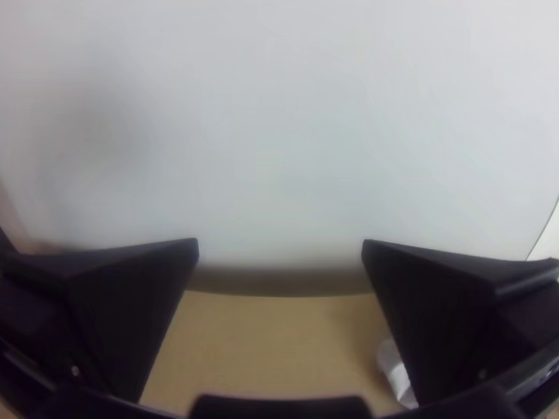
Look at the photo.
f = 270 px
**Question:** I'd like the distance from the camera to pixel (x=175, y=132).
Options: 73.6 cm | 136.2 cm | 39.8 cm | 251.8 cm
**Answer:** 39.8 cm

**Question:** From where this photo was taken, how far away is pixel (x=72, y=217)?
Options: 59.4 cm | 32.0 cm
**Answer:** 59.4 cm

**Question:** Less than 18 cm from the camera: is that where pixel (x=102, y=121) is?
Options: No | Yes
**Answer:** No

**Question:** Estimate the real-world distance between pixel (x=508, y=157) and the t-shirt at (x=397, y=373).
Options: 41.3 cm | 175.3 cm | 85.1 cm | 361.1 cm
**Answer:** 41.3 cm

**Question:** Pixel (x=414, y=139) farther than the t-shirt at (x=397, y=373) by?
Options: 8.5 cm | 17.7 cm
**Answer:** 8.5 cm

**Question:** distance camera pixel (x=147, y=309)
Options: 7.1 cm | 4.1 cm
**Answer:** 7.1 cm

**Question:** Tell me the distance from the camera to pixel (x=326, y=327).
Options: 64.5 cm | 39.4 cm
**Answer:** 39.4 cm

